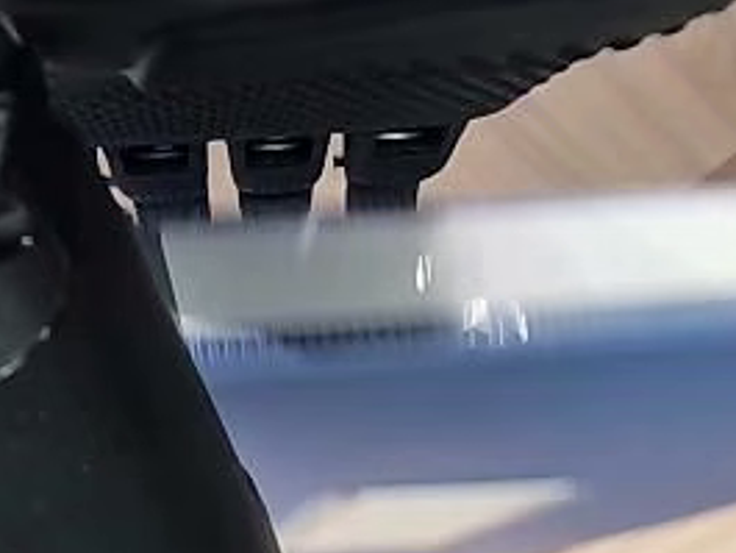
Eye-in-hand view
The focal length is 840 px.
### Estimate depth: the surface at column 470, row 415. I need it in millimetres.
About 128 mm

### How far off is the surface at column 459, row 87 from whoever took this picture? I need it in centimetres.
About 8.0 cm

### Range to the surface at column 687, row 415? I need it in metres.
About 0.141 m

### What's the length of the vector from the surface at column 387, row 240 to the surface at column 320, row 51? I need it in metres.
About 0.056 m

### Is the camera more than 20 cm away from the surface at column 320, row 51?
No

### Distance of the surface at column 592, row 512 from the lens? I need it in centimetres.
About 18.6 cm

